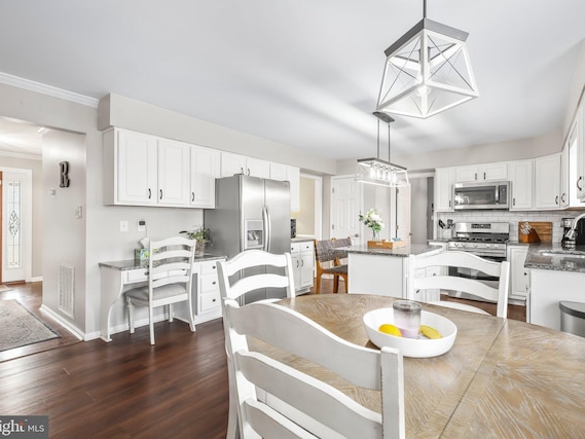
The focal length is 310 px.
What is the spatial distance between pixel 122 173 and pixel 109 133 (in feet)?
1.44

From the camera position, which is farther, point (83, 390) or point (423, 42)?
point (83, 390)

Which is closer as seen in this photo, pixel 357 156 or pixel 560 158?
pixel 560 158

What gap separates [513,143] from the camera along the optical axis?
4.63 m

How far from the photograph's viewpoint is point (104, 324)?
3.20 m

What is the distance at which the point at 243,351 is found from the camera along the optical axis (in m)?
0.81

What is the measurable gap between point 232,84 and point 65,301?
9.84ft

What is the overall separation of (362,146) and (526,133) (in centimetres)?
230

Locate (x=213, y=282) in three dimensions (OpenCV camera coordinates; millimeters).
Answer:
(-920, 735, 3718)

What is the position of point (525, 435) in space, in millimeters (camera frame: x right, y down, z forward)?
(458, 423, 593)

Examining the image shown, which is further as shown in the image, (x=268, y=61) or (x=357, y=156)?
(x=357, y=156)

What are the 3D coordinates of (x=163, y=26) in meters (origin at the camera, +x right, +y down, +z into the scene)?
(-0.82, -1.25, 2.06)

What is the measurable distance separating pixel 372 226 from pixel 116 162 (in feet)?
9.10

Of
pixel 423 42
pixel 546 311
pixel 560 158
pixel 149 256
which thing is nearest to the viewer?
pixel 423 42

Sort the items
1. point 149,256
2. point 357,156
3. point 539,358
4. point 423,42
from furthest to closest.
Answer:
point 357,156
point 149,256
point 423,42
point 539,358

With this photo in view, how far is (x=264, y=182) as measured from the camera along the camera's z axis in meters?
4.09

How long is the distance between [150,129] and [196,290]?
1844mm

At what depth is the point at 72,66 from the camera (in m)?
2.61

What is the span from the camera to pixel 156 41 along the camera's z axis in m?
2.23

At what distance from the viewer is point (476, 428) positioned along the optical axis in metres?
0.62

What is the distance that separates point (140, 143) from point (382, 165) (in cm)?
264

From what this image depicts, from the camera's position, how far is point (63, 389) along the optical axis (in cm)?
227

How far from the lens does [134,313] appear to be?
3.47 metres
